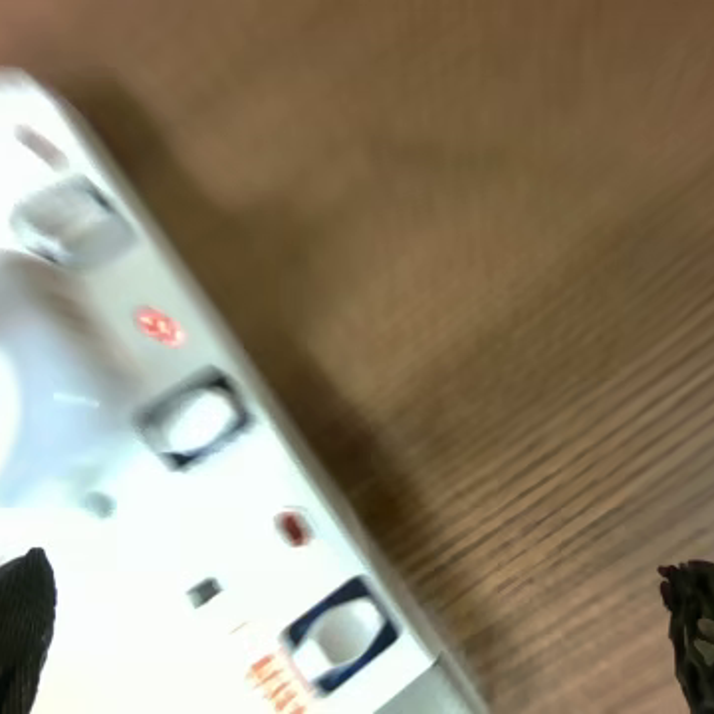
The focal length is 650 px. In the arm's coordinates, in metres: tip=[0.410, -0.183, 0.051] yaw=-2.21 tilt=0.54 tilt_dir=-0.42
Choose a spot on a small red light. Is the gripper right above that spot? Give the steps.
Small red light: at (161, 328)
Spot straight below the gripper: (397, 526)
Gap right in the image: about -0.052 m
Gap up in the image: about 0.045 m
Image right, in the arm's axes = (cos(yaw), sin(yaw)) = (cos(-2.21), sin(-2.21)) = (-0.597, -0.803)
Image up, in the arm's axes = (-sin(yaw), cos(yaw)) = (0.803, -0.597)
Move = gap right * image right + gap up * image up = -0.052 * (-0.597, -0.803) + 0.045 * (0.803, -0.597) = (0.067, 0.015) m
Target = tip + move = (0.410, -0.183) + (0.067, 0.015) = (0.477, -0.168) m
Distance to move = sqrt(0.067^2 + 0.015^2) = 0.069 m
Lined up (within 0.02 m)? 0.069 >= 0.02, so no
